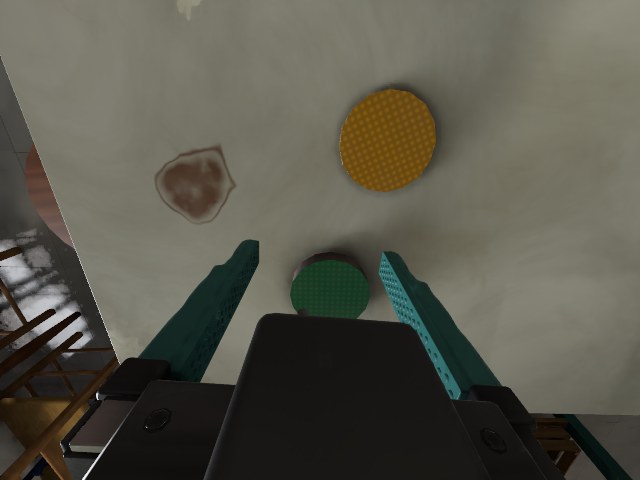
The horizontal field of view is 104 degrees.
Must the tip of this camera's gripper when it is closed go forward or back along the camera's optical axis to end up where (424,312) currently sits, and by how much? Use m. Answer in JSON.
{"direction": "back", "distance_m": 0.061}

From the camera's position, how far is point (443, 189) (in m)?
0.256

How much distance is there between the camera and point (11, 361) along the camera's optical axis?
1.160 meters

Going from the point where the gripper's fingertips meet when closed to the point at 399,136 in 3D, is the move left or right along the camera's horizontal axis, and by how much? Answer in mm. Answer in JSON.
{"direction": "right", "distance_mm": 73}

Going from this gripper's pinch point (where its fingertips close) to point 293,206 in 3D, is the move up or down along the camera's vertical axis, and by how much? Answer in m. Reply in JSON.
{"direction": "up", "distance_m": 0.047}

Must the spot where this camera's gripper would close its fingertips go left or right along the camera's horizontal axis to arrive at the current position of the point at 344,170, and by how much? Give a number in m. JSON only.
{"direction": "right", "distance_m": 0.024}

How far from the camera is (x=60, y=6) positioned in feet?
0.664

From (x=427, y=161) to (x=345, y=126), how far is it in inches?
3.36

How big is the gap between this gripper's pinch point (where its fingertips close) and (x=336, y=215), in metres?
0.107

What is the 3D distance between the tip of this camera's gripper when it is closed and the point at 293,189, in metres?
0.112

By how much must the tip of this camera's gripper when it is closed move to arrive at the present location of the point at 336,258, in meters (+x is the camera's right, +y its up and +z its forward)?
(0.017, -0.008, 0.102)

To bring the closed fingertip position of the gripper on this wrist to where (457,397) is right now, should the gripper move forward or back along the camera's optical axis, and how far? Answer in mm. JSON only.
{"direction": "back", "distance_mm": 93}

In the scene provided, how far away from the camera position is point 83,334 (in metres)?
1.557

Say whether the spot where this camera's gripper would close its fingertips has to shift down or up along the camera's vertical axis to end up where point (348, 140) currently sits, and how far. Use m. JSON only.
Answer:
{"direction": "up", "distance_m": 0.104}

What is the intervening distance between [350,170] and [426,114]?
0.082 m

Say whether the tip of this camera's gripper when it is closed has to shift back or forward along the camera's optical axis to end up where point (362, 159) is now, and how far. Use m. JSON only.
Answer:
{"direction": "forward", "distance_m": 0.072}

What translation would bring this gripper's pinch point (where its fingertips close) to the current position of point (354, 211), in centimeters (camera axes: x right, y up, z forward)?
(3.6, 4.1, 9.7)

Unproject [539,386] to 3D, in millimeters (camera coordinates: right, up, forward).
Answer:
(316, -211, 362)

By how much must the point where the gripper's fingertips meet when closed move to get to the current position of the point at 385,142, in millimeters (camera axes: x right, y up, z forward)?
(61, 102, 66)

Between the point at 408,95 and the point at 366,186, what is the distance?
85 mm
